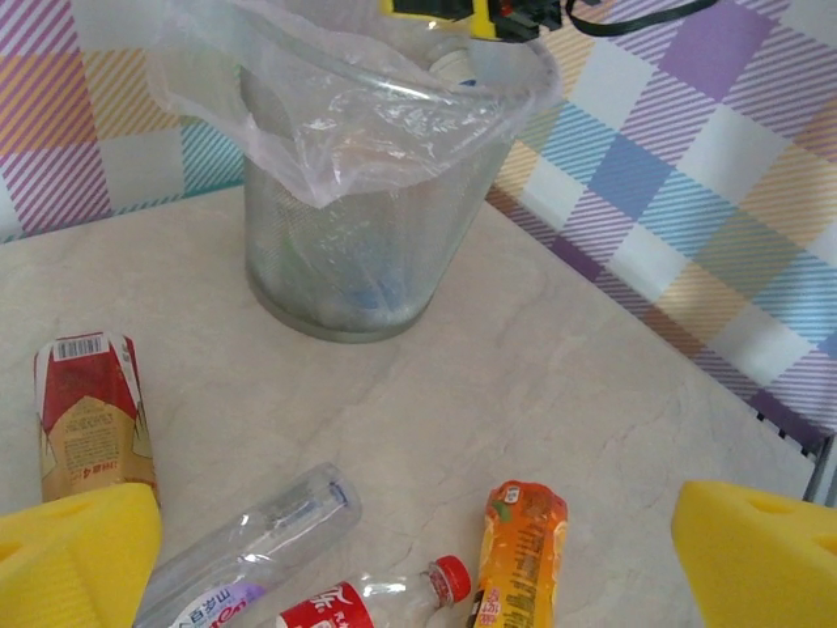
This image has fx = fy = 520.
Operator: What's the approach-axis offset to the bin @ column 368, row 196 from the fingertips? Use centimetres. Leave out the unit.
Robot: 31.7
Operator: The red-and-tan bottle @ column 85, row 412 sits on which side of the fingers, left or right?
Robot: left
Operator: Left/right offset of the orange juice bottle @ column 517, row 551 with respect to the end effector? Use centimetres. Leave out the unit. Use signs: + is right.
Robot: 7.5
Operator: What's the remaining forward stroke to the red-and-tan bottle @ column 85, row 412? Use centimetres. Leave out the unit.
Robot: 21.2
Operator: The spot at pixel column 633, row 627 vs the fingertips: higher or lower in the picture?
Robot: lower
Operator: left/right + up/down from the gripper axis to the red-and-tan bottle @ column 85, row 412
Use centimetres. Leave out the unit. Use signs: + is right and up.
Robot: [-21.9, -13.7]
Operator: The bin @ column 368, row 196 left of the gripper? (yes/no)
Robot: yes
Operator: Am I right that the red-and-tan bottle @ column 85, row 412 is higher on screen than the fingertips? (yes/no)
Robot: yes
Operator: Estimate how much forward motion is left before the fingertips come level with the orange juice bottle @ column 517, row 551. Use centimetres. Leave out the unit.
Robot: 18.4
